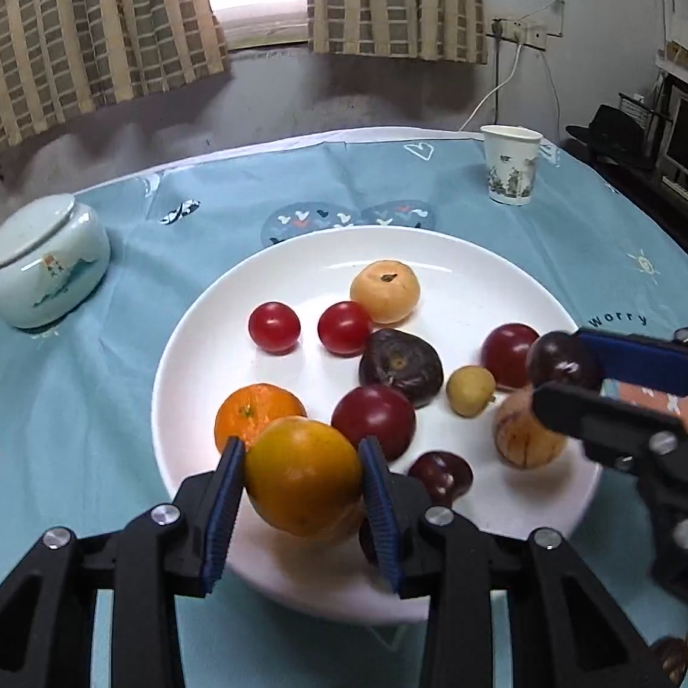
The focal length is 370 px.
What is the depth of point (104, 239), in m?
0.31
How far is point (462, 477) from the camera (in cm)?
14.9
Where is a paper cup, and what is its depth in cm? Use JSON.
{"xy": [510, 148], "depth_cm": 29.8}
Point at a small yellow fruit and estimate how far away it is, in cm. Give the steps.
Pixel: (386, 287)
Edge pixels: (365, 268), (410, 312)
Span in the image = sqrt((410 - 365)^2 + (312 - 268)^2) = 63 px
Real span ≈ 4.0 cm
Depth = focal length * real span / span in the image = 370 * 4.0 / 63 = 23.5 cm
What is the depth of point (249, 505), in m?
0.17
